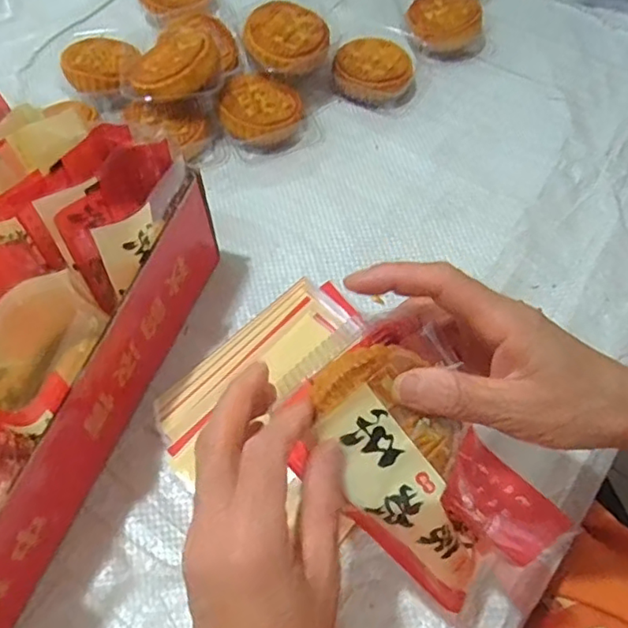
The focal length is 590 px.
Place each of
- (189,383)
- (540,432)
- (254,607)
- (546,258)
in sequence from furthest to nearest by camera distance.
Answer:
1. (546,258)
2. (189,383)
3. (540,432)
4. (254,607)

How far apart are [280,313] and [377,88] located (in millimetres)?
240

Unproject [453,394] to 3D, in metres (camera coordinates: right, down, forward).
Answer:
(0.060, 0.035, 0.254)

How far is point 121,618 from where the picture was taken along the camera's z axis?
36.1 centimetres

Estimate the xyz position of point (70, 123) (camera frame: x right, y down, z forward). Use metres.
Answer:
(-0.163, -0.127, 0.393)

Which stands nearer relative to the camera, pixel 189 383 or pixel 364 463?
pixel 364 463

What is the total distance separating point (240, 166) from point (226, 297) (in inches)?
5.37

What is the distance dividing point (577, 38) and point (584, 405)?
0.507 m

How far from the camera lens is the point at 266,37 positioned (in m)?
0.519

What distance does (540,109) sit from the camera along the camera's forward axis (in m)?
0.555

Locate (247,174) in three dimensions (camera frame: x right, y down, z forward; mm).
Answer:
(-59, -124, 523)

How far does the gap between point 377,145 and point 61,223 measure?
301 millimetres

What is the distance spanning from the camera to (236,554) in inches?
8.37

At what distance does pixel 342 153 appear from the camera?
1.760 feet

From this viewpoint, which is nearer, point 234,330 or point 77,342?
point 77,342

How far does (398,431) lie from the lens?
0.267 metres

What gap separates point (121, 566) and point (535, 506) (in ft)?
0.839

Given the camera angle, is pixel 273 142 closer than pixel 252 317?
No

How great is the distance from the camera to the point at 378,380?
0.890ft

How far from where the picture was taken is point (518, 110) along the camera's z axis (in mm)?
558

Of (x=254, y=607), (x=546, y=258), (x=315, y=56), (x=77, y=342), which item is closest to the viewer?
(x=254, y=607)

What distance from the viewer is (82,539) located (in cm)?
38.1

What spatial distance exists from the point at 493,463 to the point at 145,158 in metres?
0.280
